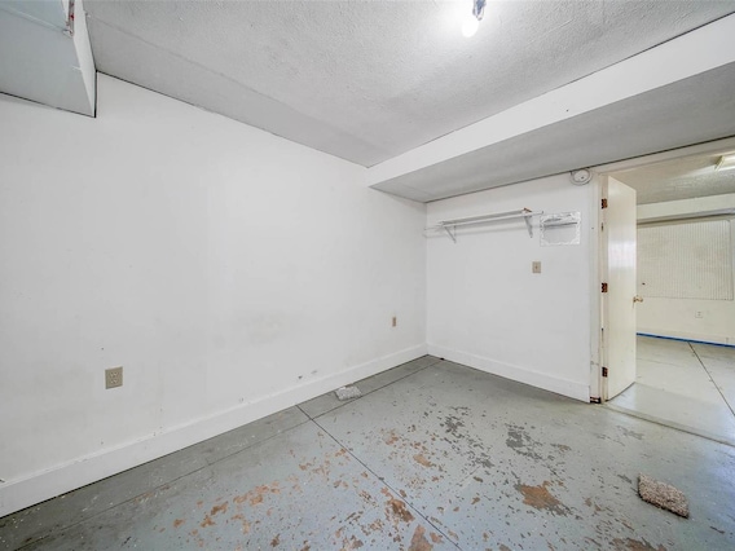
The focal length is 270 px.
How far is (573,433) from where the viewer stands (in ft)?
6.67

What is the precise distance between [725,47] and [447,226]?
231cm

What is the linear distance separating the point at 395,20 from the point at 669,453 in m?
3.00

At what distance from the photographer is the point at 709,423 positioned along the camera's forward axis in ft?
7.22

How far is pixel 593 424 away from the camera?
215 cm

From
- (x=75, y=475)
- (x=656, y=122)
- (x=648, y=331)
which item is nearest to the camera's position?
(x=75, y=475)

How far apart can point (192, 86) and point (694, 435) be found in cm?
412

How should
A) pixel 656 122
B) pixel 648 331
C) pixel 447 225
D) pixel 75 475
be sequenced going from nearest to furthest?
pixel 75 475 → pixel 656 122 → pixel 447 225 → pixel 648 331

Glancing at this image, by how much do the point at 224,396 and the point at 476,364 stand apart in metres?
2.69

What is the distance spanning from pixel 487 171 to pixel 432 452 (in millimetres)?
2355

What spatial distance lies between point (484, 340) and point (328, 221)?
2245 mm

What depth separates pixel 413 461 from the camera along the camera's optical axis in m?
1.69

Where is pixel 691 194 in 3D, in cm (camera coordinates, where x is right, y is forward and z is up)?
(435, 390, 109)

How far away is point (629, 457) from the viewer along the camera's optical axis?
1806 mm

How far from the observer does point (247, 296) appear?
79.5 inches

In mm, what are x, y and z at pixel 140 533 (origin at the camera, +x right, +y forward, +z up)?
(-1052, 1156, -1187)

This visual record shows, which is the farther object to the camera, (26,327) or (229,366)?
(229,366)

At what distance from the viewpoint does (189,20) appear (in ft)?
3.76

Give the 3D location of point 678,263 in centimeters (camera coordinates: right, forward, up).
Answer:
(508, 474, 20)

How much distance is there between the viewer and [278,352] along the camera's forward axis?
7.26ft

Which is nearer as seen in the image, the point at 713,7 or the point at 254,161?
the point at 713,7

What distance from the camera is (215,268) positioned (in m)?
1.85
